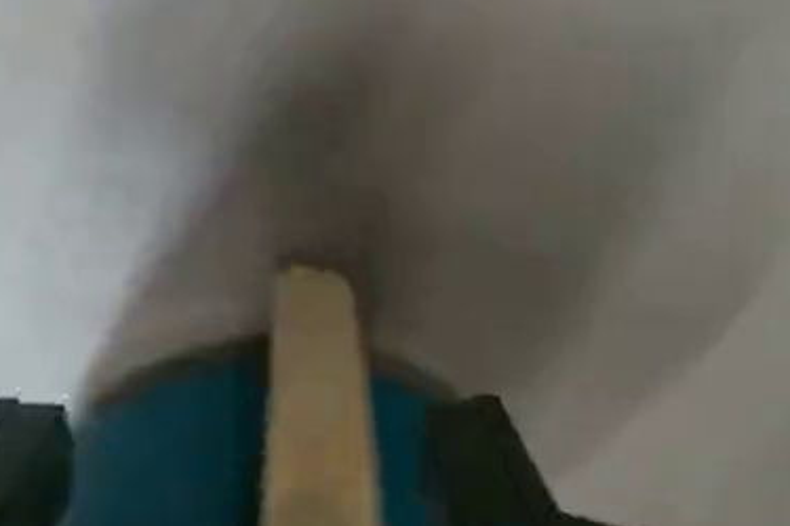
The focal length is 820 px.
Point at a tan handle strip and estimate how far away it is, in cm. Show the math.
Pixel: (310, 415)
Edge pixels: (266, 413), (372, 418)
Size in pixels = sqrt((372 - 266)^2 + (418 - 413)^2) = 106 px
True size ≈ 3.5 cm
Distance from the camera = focal length * true size / size in pixels = 820 * 3.5 / 106 = 27.1 cm
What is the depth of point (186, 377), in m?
0.368
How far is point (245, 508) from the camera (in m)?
0.278
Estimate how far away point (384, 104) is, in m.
0.311
